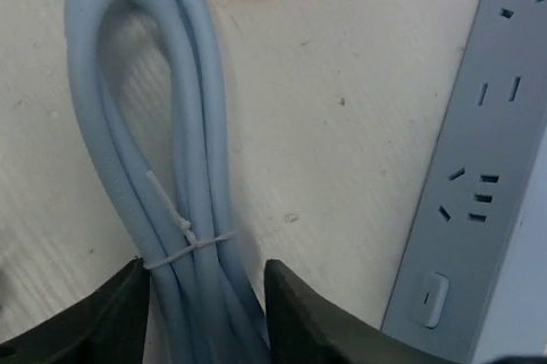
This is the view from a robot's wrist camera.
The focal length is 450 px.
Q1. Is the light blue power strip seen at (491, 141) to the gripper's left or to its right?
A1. right

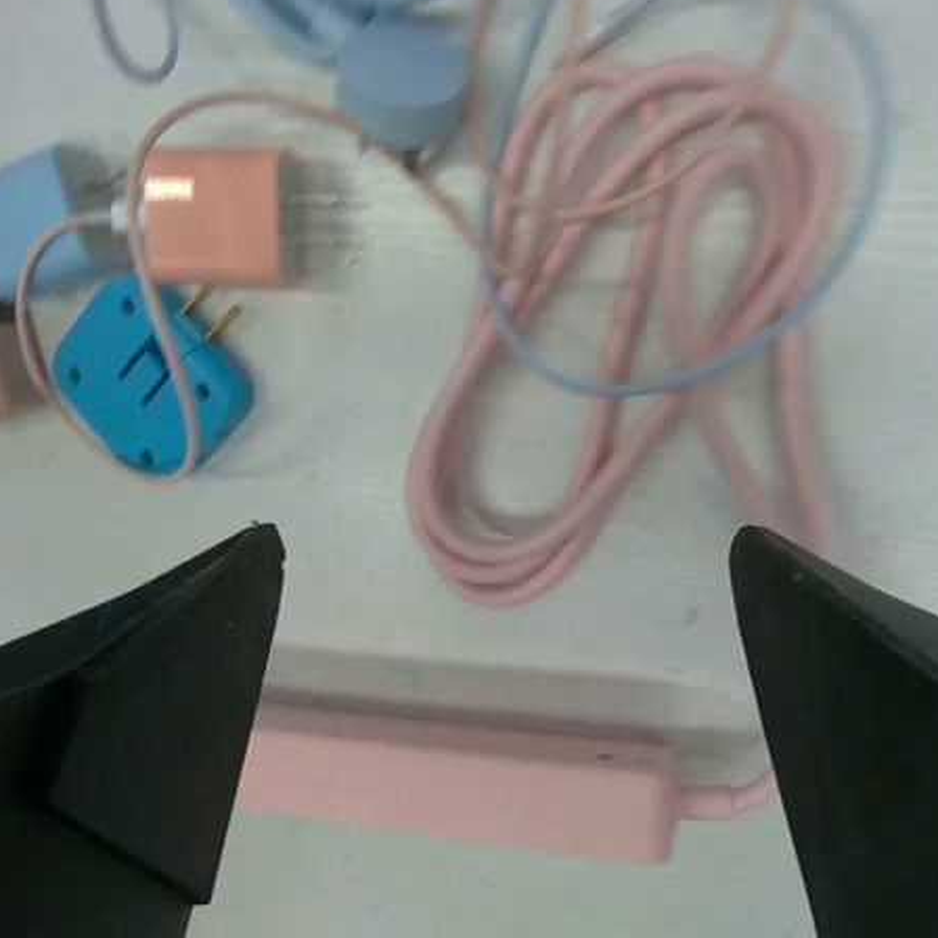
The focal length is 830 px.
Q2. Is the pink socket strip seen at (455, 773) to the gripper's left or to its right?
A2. left

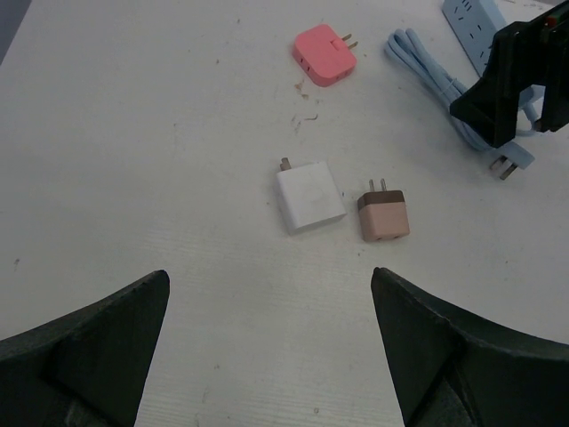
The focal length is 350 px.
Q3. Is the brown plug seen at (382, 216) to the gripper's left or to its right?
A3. right

